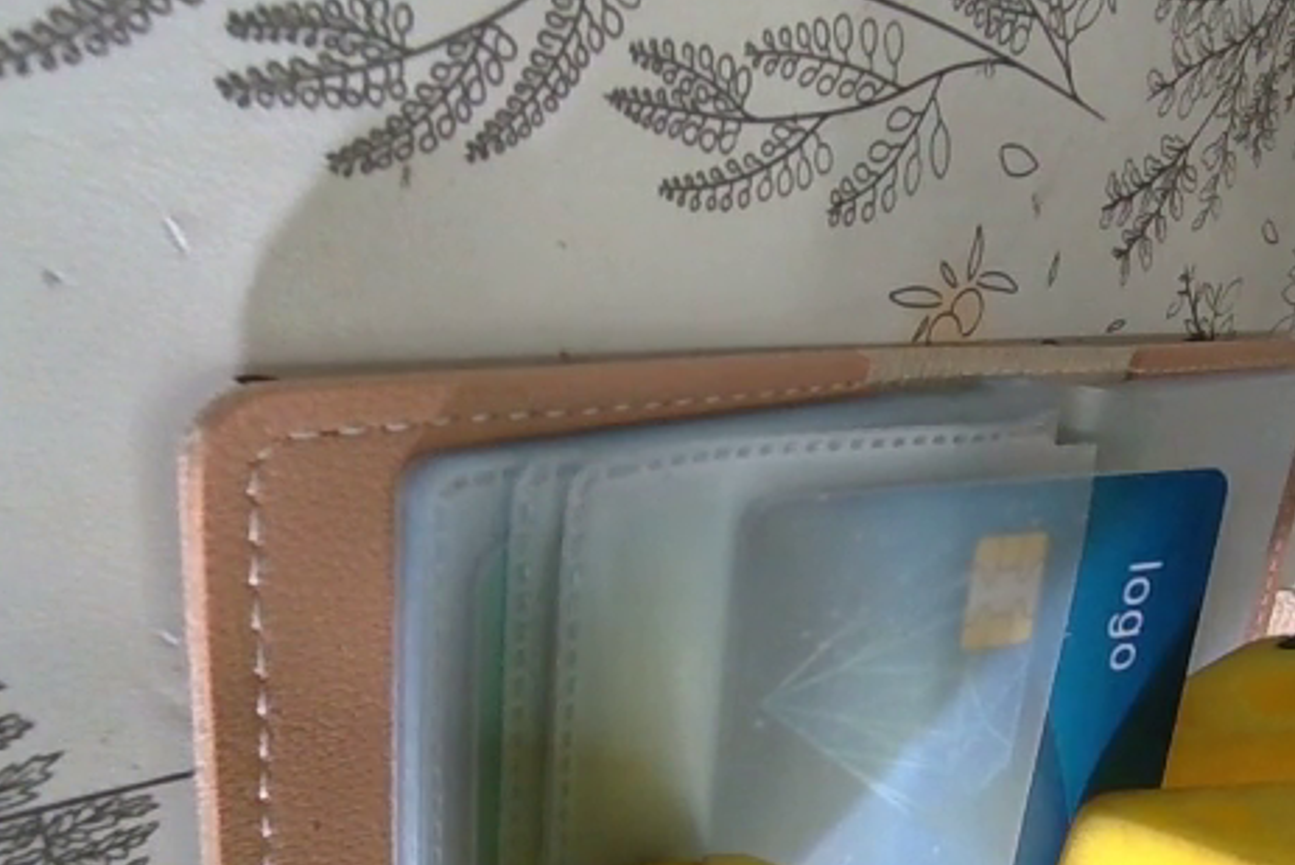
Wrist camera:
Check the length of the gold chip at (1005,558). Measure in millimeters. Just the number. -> 11
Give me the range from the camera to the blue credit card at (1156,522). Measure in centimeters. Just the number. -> 10.8
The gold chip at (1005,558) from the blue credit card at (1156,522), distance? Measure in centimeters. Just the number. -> 1.9
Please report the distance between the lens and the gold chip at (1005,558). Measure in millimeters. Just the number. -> 102
